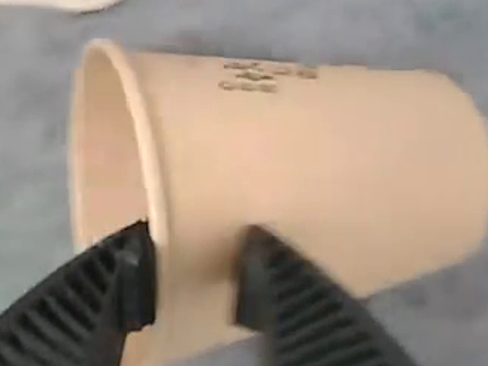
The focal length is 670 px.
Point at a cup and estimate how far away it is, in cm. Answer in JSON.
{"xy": [367, 166], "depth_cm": 15.0}
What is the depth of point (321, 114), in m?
0.15
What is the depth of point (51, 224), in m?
0.19
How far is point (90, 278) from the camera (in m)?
0.11
